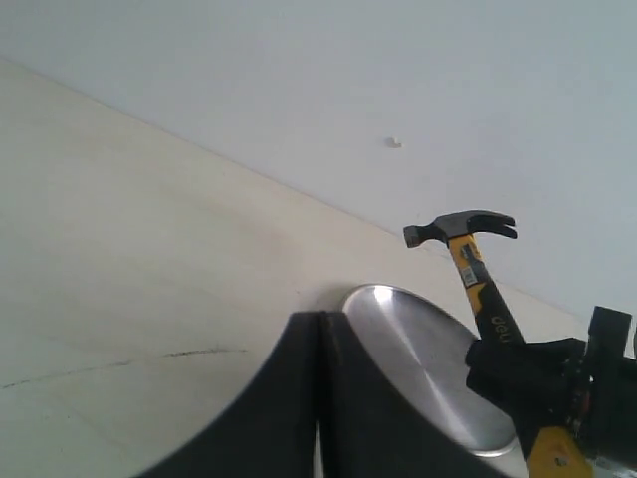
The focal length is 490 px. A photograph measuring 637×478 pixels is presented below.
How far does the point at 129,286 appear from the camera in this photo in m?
0.394

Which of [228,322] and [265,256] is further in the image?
[265,256]

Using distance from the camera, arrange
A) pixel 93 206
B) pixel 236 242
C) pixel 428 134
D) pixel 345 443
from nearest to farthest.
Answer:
pixel 345 443, pixel 93 206, pixel 236 242, pixel 428 134

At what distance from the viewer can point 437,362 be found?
0.497m

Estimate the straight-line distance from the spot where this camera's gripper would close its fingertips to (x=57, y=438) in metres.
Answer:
0.232

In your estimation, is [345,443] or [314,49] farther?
[314,49]

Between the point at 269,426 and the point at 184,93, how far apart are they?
0.605 meters

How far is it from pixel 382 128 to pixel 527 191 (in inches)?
8.51

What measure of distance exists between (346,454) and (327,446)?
2.3 cm

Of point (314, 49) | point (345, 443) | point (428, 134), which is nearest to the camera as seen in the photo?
point (345, 443)

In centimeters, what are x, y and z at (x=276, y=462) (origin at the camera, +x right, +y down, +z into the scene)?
(-0.5, 3.0, 6.0)

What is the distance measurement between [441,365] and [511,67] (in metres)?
0.353

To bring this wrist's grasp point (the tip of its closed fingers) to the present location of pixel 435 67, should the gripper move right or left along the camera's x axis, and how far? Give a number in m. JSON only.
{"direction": "right", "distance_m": 0.140}

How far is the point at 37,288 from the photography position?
352mm

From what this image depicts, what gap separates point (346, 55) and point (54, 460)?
0.488 meters

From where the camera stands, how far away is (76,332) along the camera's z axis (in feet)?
1.103

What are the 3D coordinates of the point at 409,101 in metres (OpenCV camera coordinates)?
(0.115, -0.143, 0.610)

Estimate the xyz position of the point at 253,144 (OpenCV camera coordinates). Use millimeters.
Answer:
(-85, -96, 653)

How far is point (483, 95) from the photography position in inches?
23.66

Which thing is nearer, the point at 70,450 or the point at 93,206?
the point at 70,450

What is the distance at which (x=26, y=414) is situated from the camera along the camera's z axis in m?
0.278

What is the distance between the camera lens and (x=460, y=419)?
0.437 meters

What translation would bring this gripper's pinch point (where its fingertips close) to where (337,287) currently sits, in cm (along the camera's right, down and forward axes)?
(2.1, 4.5, 41.2)

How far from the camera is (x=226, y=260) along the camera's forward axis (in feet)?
1.575

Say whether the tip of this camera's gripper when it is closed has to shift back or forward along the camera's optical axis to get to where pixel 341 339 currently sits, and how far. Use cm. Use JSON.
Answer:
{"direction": "back", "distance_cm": 2.0}

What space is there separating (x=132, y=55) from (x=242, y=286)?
0.336 metres

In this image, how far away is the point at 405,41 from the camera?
57.4 centimetres
